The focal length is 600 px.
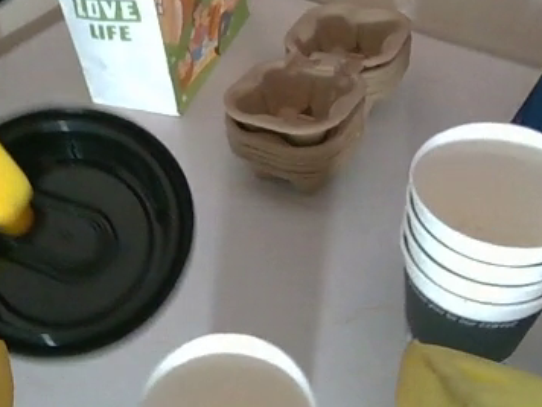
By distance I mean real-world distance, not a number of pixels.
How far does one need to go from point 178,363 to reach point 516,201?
18.5cm

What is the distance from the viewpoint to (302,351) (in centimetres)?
43.1

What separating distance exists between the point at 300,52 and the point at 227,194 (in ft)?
0.487

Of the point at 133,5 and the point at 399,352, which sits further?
the point at 133,5

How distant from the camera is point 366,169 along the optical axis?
0.545 metres

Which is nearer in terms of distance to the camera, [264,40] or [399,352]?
[399,352]

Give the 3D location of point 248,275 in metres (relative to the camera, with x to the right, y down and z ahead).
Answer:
(-0.018, 0.055, 0.476)

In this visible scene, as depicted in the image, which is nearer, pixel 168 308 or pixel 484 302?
pixel 484 302

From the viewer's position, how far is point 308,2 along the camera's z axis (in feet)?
2.469

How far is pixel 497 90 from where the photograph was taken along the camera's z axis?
609 mm

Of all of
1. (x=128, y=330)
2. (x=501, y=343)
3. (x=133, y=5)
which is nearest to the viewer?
(x=128, y=330)

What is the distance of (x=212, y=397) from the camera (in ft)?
1.089

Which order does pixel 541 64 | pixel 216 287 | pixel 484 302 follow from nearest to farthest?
pixel 484 302 < pixel 216 287 < pixel 541 64

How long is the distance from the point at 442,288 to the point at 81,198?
0.663ft

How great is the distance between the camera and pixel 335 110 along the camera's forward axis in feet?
1.552

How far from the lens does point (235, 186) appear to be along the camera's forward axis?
0.541m

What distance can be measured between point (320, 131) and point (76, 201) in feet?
0.894

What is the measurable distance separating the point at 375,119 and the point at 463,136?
25.8cm

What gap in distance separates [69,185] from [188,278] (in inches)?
10.73

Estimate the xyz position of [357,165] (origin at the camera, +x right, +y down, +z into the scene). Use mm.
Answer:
(76, -35, 550)

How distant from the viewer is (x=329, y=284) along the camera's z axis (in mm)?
467

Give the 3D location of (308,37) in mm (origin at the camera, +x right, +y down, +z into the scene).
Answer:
(35, -160, 574)

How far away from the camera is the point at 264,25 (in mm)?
722
